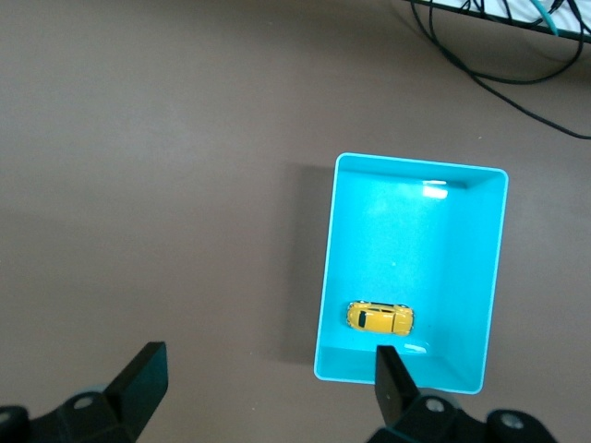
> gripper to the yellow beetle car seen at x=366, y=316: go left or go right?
Right, no doubt.
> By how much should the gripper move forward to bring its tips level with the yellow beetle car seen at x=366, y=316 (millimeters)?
389 millimeters in the pointing direction.
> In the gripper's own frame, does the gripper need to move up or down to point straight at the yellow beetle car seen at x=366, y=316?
Shift down.
